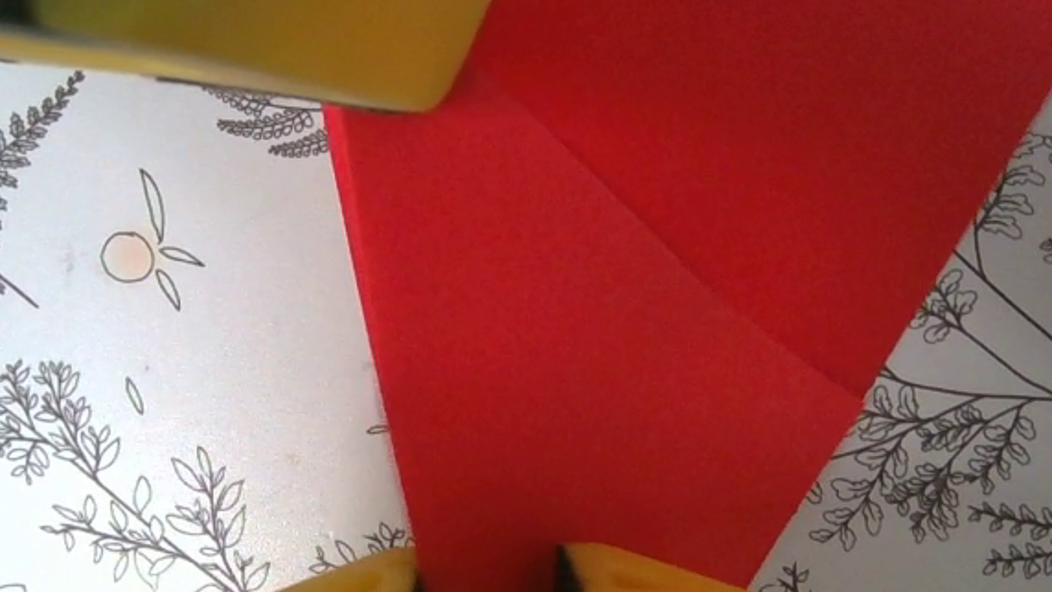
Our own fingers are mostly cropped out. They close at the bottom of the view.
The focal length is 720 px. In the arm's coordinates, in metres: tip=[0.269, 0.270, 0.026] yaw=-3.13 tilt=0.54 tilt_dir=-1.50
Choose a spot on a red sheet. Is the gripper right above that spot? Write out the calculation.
Red sheet: at (745, 98)
Going straight down, the gripper lands at: (498, 560)
Error right in the picture ≈ 0.038 m
Error up in the picture ≈ 0.067 m
Picture right, in the arm's axes = (cos(yaw), sin(yaw)) = (cos(-3.13), sin(-3.13)) = (-1.000, -0.012)
Picture up, in the arm's axes = (-sin(yaw), cos(yaw)) = (0.012, -1.000)
Move = error right × picture right + error up × picture up = 0.038 × (-1.000, -0.012) + 0.067 × (0.012, -1.000) = (-0.037, -0.067) m
New position = tip + move = (0.269, 0.270) + (-0.037, -0.067) = (0.232, 0.203) m
Length of the move = √((-0.037)² + (-0.067)²) = 0.077 m
Lined up (within 0.02 m)? 0.077 ≥ 0.02, so no
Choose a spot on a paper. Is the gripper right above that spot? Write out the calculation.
Paper: at (929, 539)
Going straight down, the gripper lands at: (498, 560)
Error right in the picture ≈ 0.063 m
Error up in the picture ≈ 0.001 m
Picture right, in the arm's axes = (cos(yaw), sin(yaw)) = (cos(-3.13), sin(-3.13)) = (-1.000, -0.012)
Picture up, in the arm's axes = (-sin(yaw), cos(yaw)) = (0.012, -1.000)
Move = error right × picture right + error up × picture up = 0.063 × (-1.000, -0.012) + 0.001 × (0.012, -1.000) = (-0.063, -0.002) m
New position = tip + move = (0.269, 0.270) + (-0.063, -0.002) = (0.206, 0.268) m
Length of the move = √((-0.063)² + (-0.002)²) = 0.063 m
Lined up (within 0.02 m)? 0.063 ≥ 0.02, so no
